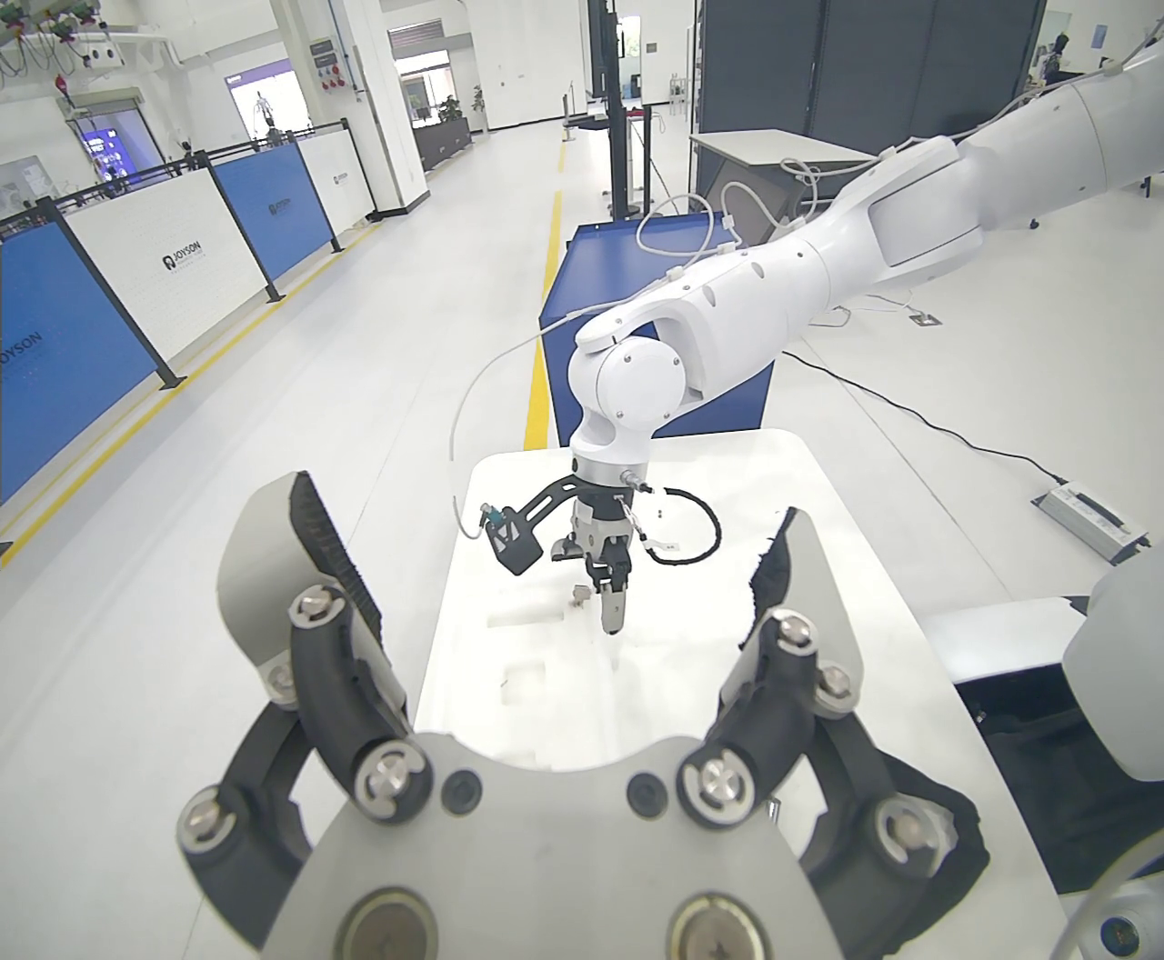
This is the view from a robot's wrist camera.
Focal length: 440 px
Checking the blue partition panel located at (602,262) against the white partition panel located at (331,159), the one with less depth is the blue partition panel.
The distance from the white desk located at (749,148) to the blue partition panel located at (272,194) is 3.999m.
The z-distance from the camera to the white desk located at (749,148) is 2.285m.
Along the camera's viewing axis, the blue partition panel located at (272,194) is 3.751m out.
